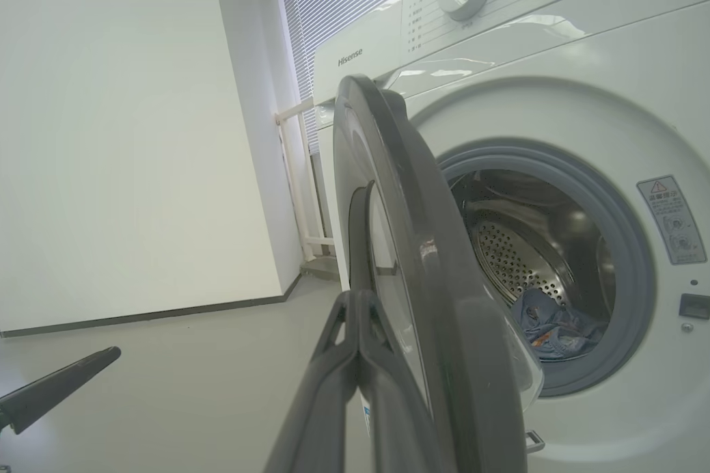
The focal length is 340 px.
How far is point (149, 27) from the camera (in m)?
1.42
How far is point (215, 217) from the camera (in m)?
1.66
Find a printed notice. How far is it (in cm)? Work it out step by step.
Pixel: (662, 193)
Edge pixels: (655, 179), (692, 262)
Size in pixels = √((692 - 655)² + (262 - 179)²) = 91 px
Actual size ≈ 7.8 cm
Depth = focal length · actual size / size in pixels = 340 · 7.8 / 91 = 29.1 cm
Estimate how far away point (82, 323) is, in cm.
171.3
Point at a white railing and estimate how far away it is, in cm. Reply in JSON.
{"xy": [301, 169], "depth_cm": 180.3}
